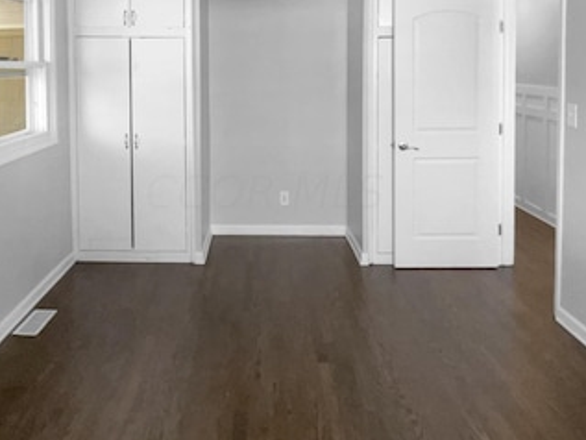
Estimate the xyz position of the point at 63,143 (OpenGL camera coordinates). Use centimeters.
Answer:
(-160, 54, -554)

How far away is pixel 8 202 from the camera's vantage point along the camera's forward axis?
14.3ft

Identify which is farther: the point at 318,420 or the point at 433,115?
the point at 433,115

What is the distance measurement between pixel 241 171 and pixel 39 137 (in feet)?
6.69

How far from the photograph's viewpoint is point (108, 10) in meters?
5.56

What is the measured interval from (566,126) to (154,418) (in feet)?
8.59

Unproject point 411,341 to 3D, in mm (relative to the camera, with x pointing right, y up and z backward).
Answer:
(619, -633, -4266)

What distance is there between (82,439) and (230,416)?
0.60m

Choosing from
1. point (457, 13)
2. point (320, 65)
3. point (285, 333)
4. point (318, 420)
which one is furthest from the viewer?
point (320, 65)

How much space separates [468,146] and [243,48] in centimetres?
209

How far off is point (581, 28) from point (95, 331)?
9.87 ft

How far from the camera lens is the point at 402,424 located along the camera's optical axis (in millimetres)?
3279

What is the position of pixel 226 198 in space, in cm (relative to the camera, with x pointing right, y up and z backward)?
(-57, 18, -681)

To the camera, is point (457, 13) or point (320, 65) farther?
point (320, 65)

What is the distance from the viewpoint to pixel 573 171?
4.26 m

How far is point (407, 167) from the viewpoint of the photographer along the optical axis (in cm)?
562

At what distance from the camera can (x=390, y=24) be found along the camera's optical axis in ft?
18.4

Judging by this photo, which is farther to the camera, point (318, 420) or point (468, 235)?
point (468, 235)

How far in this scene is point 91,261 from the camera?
5899mm

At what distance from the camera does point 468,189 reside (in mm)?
5665

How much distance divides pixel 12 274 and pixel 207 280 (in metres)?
1.42

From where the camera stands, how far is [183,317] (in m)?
4.65

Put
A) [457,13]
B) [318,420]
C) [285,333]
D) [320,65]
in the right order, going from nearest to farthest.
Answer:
[318,420] < [285,333] < [457,13] < [320,65]
